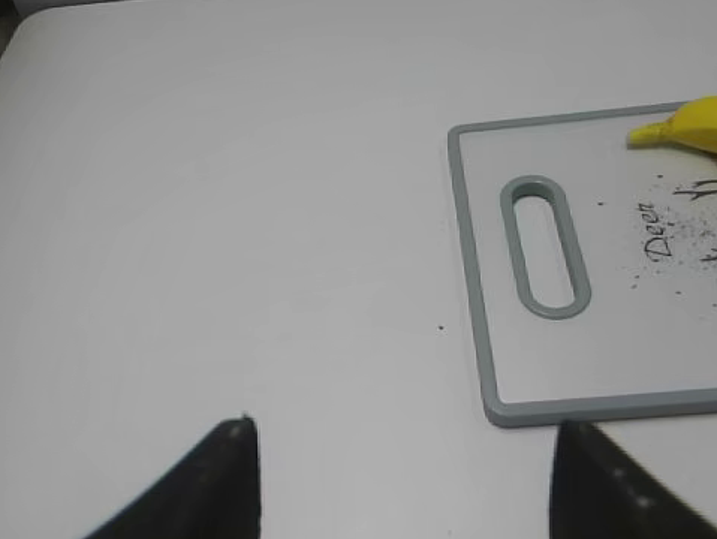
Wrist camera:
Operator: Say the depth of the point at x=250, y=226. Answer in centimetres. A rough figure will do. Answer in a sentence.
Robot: Relative to the camera, the point at x=250, y=226 sits at a depth of 48cm.
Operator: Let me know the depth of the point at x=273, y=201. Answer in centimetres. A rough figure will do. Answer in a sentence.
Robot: In this image, the depth of the point at x=273, y=201 is roughly 49cm.
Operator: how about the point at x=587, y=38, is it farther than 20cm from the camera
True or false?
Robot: true
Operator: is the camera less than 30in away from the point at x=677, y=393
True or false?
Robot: true
